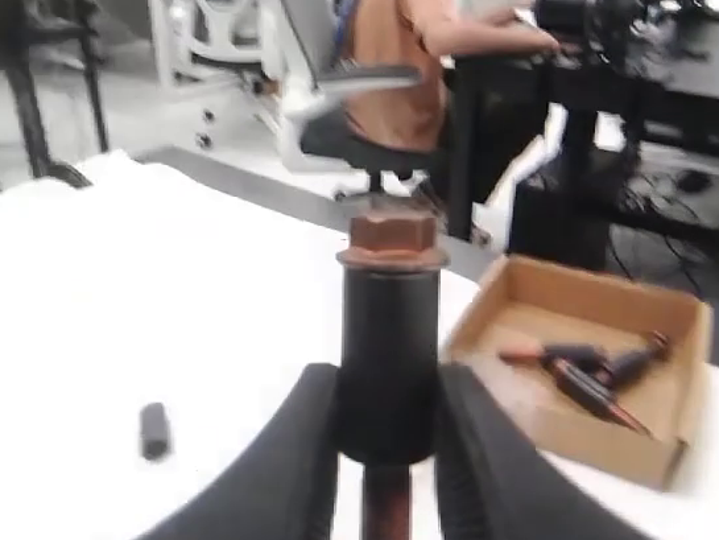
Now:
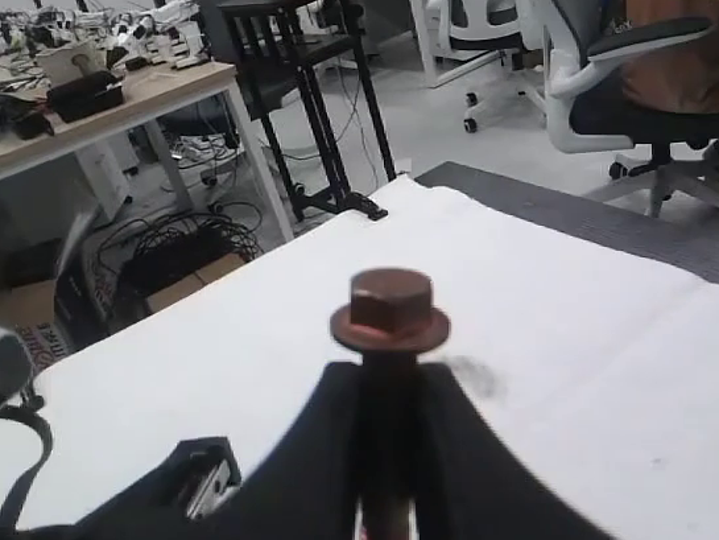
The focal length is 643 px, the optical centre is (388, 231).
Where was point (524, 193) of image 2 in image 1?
[242, 178]
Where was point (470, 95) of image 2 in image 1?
[207, 113]
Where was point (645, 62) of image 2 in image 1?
[367, 100]
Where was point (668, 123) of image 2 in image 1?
[380, 154]
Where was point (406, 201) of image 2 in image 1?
[116, 173]
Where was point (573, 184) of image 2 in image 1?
hidden
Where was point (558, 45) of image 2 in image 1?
[294, 72]
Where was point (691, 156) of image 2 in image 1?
[400, 190]
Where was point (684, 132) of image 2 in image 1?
[392, 162]
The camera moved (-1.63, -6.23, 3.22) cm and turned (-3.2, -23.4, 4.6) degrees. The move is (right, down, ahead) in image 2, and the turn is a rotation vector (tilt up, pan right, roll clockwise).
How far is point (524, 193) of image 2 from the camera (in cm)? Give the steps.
Match in image 1: (242, 178)
Lens distortion: small
Without the rotation = (242, 178) rotated by (3.2, 23.4, -4.6) degrees = (503, 143)
Parallax in y = 143 − 193 = -50 px
Pixels from centre = 143 − 231 = -88 px
Depth = (focal length × move down − pixels from centre × move ahead) ÷ parallax = (643 × (-6.23) − (-88) × 3.22) ÷ (-50) = (-4005.89 − (-283.36)) ÷ (-50) = -3722.53 ÷ (-50) = 74.5 cm
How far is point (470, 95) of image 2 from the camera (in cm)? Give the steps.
Match in image 1: (207, 113)
Lens distortion: small
Without the rotation = (207, 113) rotated by (3.2, 23.4, -4.6) degrees = (464, 84)
Parallax in y = 84 − 95 = -11 px
Pixels from centre = 84 − 231 = -147 px
Depth = (focal length × move down − pixels from centre × move ahead) ÷ parallax = (643 × (-6.23) − (-147) × 3.22) ÷ (-11) = (-4005.89 − (-473.34)) ÷ (-11) = -3532.55 ÷ (-11) = 321.1 cm
